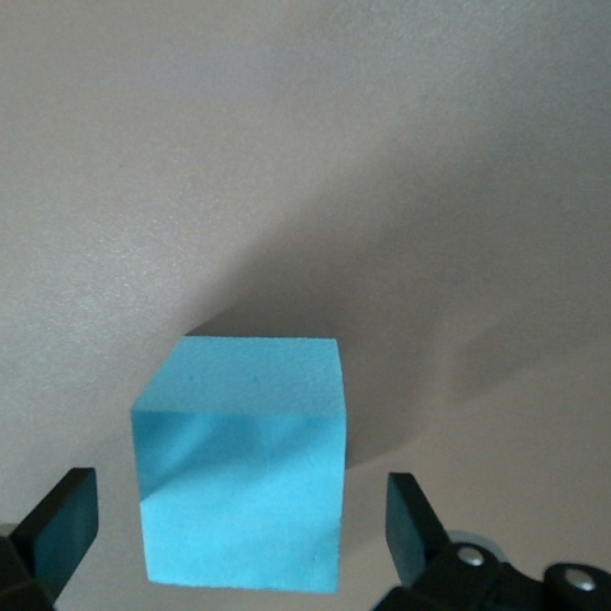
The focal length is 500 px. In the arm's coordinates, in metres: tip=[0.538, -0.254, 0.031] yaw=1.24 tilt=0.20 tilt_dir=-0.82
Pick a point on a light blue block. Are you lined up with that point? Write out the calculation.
Light blue block: pixel (245, 477)
Where the gripper would land: (242, 497)
Gap right in the picture ≈ 0.005 m
Gap up in the picture ≈ 0.022 m
Picture right, in the arm's axes = (cos(yaw), sin(yaw)) = (cos(1.24), sin(1.24)) = (0.325, 0.946)
Picture up, in the arm's axes = (-sin(yaw), cos(yaw)) = (-0.946, 0.325)
Move = gap right × picture right + gap up × picture up = 0.005 × (0.325, 0.946) + 0.022 × (-0.946, 0.325) = (-0.019, 0.012) m
New position = tip + move = (0.538, -0.254) + (-0.019, 0.012) = (0.519, -0.242) m
Length of the move = √((-0.019)² + 0.012²) = 0.022 m
Lined up (within 0.02 m)? 0.022 ≥ 0.02, so no
